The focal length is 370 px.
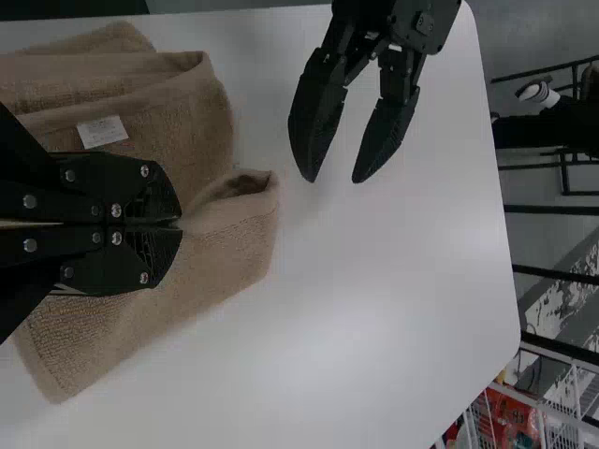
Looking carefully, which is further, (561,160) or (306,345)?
(561,160)

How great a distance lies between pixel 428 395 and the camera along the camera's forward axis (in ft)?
1.692

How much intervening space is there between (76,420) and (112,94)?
24.9cm

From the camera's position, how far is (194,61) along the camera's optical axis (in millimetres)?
294

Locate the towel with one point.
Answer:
[226,224]

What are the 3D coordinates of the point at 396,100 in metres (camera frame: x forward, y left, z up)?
(0.324, -0.081, 0.108)

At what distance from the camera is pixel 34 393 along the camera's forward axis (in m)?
0.265

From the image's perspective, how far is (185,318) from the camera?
1.042ft

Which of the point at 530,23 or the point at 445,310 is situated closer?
the point at 445,310

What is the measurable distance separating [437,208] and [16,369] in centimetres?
47.9

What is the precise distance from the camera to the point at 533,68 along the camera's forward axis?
2.212 metres

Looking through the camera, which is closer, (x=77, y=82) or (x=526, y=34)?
(x=77, y=82)

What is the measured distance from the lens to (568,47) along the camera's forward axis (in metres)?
2.451

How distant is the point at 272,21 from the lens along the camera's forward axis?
35.9 cm

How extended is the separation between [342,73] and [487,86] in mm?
2074

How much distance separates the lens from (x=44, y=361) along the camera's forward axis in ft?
0.794

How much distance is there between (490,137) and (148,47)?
0.506 m

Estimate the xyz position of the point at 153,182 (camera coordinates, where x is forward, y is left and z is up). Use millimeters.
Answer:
(153, 63, 16)
